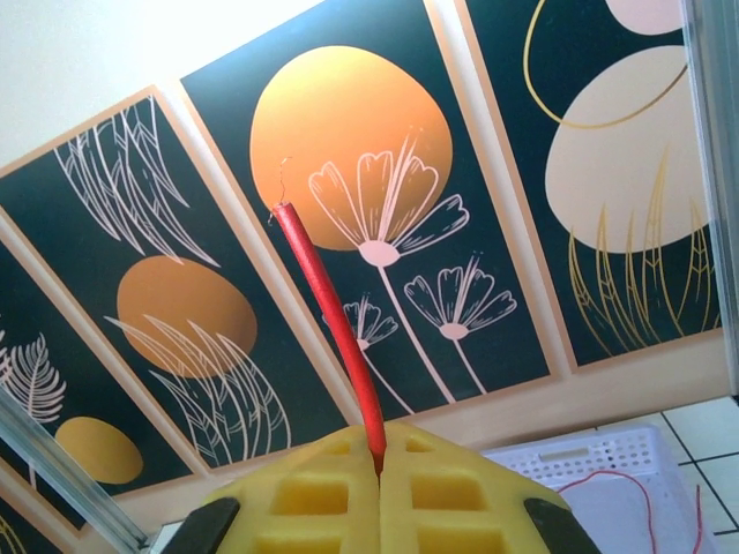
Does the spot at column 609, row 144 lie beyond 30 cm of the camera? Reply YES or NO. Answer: YES
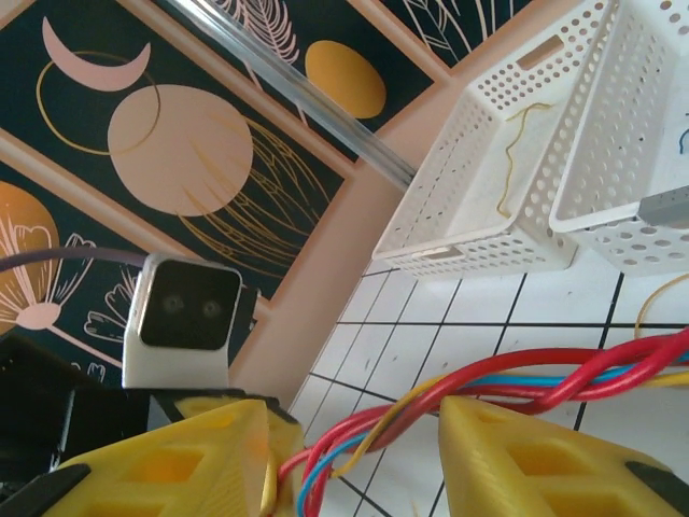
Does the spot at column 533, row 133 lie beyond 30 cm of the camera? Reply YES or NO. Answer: YES
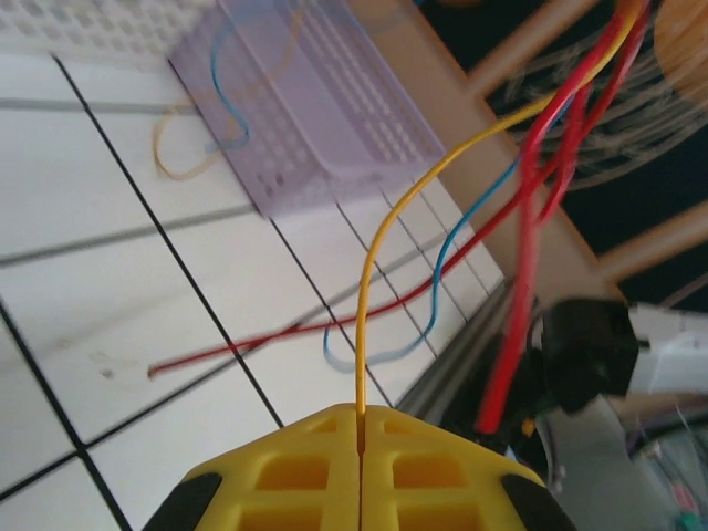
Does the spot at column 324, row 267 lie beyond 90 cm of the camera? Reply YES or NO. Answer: NO
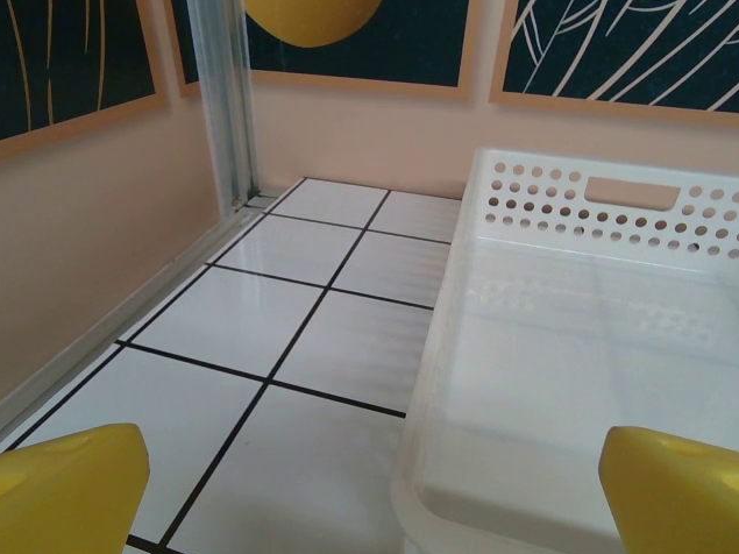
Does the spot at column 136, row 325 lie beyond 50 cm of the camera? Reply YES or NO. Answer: NO
